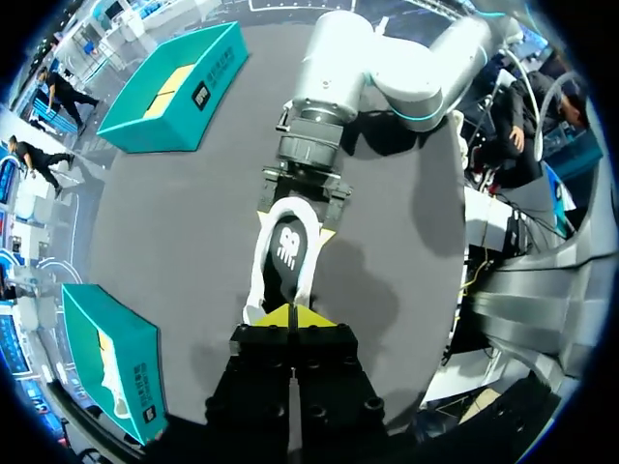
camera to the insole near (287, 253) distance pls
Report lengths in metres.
0.306 m

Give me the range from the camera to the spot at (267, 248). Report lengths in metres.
0.292 m

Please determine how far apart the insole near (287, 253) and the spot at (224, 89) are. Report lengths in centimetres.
44.6 cm

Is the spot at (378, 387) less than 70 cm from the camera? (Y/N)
Y

